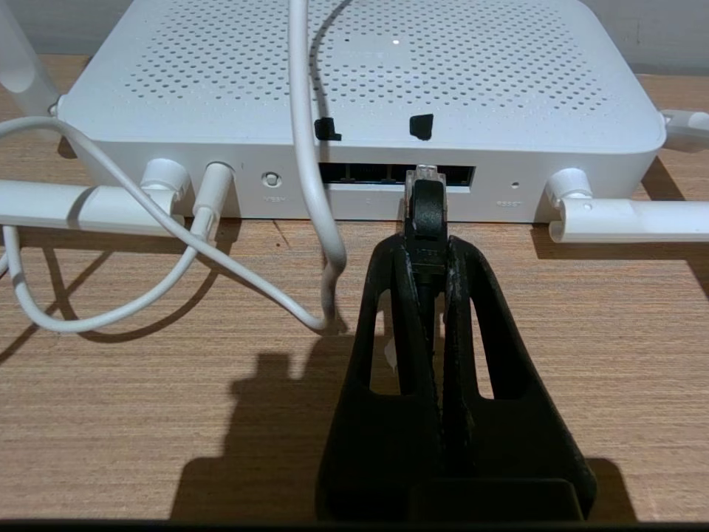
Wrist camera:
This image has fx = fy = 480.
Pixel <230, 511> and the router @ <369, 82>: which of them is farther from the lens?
The router @ <369, 82>.

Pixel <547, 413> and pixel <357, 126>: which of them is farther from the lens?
Pixel <357, 126>.

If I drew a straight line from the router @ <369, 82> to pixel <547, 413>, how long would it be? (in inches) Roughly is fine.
Around 5 inches.

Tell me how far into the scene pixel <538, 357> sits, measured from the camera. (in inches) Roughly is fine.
Around 6 inches.

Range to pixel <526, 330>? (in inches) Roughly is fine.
Around 6 inches.

